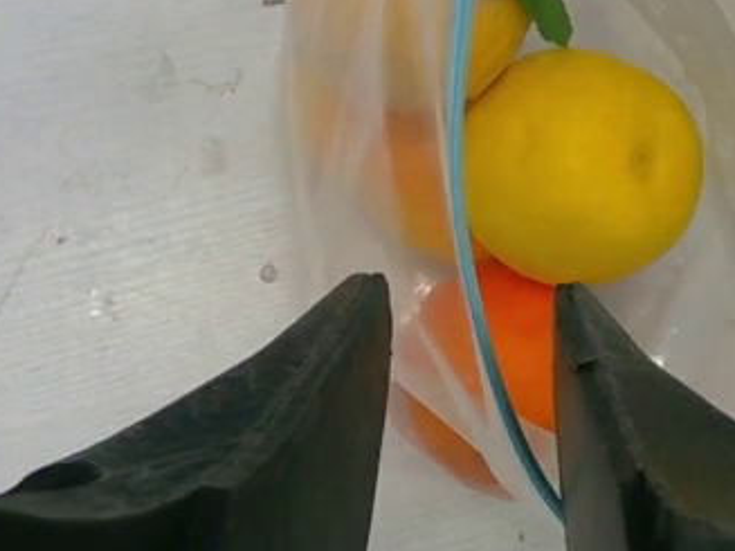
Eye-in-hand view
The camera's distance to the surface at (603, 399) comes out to 0.095 m.
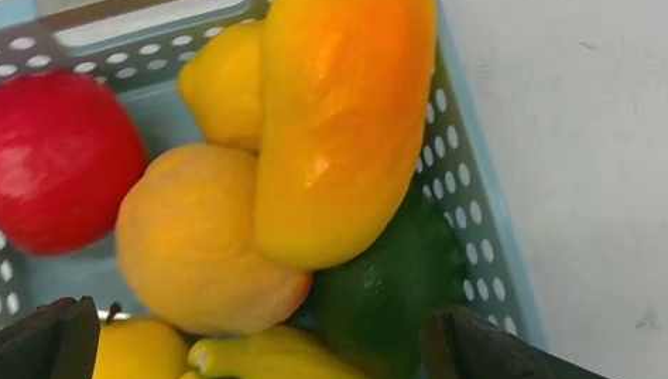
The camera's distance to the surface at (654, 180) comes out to 0.319 m.
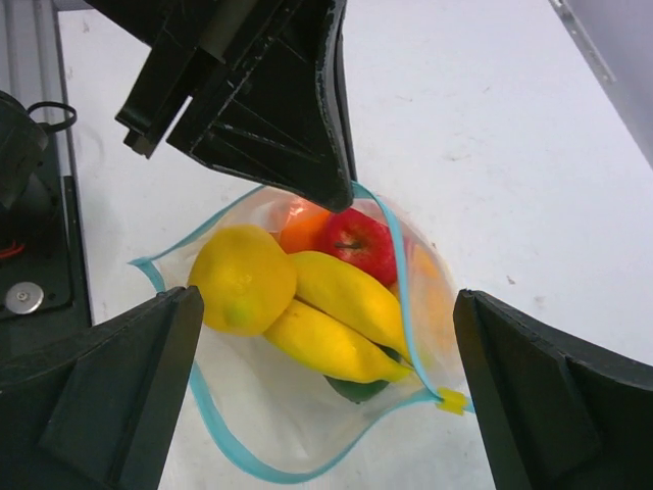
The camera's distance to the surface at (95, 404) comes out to 0.087 m.
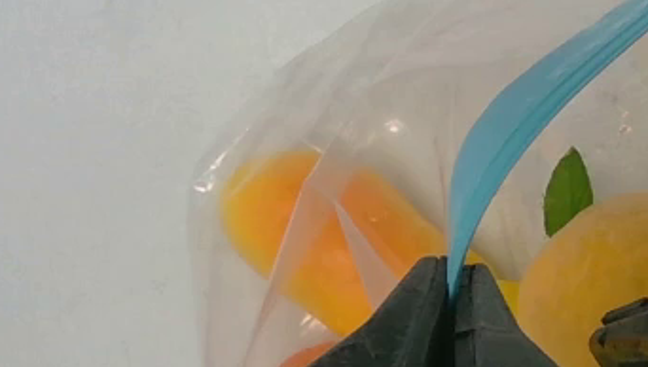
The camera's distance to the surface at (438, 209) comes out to 0.342 m.
